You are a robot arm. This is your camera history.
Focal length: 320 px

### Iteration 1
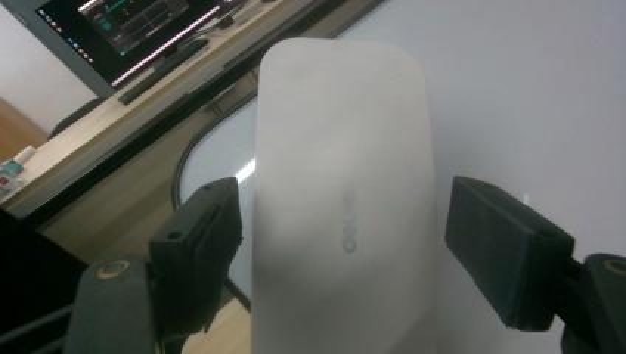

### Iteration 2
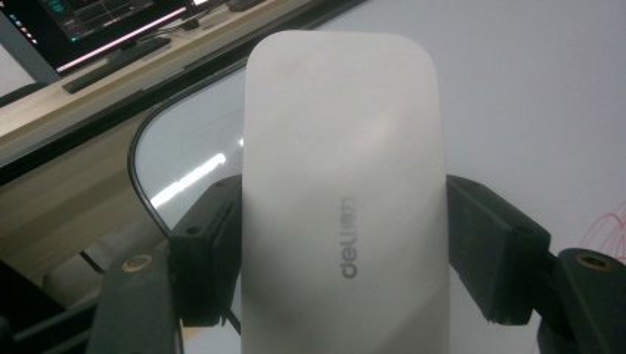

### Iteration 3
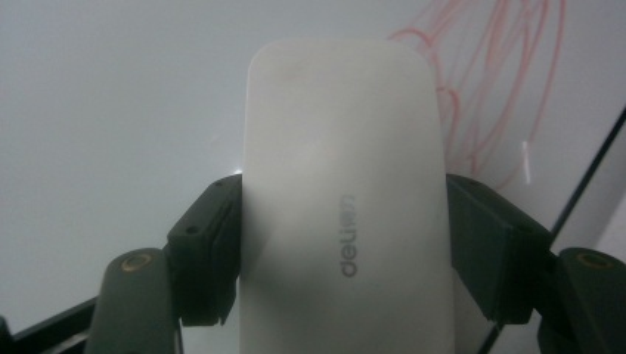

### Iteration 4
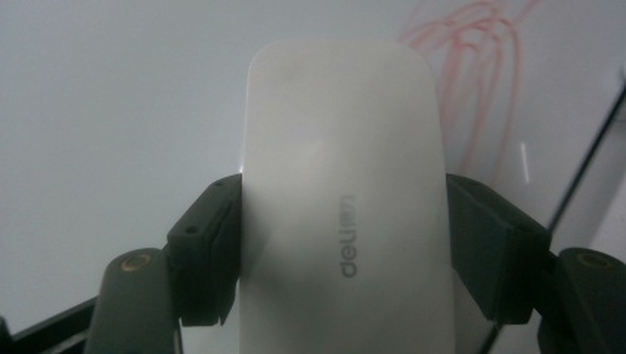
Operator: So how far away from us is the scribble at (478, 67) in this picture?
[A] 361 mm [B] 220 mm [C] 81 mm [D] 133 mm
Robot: D
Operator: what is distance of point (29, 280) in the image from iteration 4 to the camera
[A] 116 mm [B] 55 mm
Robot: A
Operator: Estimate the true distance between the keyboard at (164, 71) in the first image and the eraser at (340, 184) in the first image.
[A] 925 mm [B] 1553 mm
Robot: B
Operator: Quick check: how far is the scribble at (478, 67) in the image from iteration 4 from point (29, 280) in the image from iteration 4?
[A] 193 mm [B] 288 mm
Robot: A
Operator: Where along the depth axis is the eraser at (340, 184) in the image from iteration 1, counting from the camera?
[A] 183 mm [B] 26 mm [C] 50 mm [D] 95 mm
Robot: D
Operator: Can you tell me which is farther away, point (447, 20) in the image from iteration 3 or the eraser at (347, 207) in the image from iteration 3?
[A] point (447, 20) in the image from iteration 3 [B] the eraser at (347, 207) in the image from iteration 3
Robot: A
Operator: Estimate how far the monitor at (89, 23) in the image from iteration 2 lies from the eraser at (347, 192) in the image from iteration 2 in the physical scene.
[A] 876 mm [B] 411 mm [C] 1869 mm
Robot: C
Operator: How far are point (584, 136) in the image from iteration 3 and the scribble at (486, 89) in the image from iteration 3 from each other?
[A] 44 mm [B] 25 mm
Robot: A
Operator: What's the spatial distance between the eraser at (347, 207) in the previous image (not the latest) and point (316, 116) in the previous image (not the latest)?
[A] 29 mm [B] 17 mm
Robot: A
